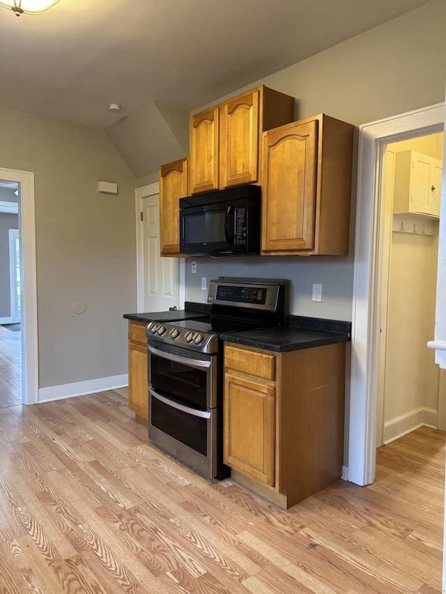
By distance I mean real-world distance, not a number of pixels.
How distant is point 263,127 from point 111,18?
1015 millimetres

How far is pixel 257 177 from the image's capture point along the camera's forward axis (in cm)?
256

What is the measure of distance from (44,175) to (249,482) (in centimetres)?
322

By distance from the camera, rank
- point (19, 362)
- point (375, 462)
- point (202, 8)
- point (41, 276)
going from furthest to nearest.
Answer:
point (19, 362) → point (41, 276) → point (375, 462) → point (202, 8)

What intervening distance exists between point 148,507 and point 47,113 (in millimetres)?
3434

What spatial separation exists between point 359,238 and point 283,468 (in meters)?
1.35

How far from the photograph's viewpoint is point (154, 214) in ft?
14.0

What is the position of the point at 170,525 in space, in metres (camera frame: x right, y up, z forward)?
(-0.26, -1.15, 2.06)

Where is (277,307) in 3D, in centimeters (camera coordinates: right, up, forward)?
(36, -7, 274)

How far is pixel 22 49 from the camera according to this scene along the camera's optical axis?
2.57 meters

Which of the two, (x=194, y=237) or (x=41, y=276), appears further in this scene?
(x=41, y=276)

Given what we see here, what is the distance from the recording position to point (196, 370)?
100 inches

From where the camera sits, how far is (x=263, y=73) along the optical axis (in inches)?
112

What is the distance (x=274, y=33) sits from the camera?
7.70 feet

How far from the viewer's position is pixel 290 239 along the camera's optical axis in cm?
238

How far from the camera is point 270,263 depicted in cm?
293

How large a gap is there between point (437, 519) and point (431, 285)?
184cm

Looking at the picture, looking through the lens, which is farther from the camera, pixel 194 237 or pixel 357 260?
pixel 194 237

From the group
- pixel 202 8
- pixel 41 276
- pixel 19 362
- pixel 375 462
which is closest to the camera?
pixel 202 8

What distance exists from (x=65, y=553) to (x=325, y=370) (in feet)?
5.14

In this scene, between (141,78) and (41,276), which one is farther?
(41,276)

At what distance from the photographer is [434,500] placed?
2.28 metres

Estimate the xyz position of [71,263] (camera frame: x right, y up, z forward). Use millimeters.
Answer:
(-1500, 331, 4070)
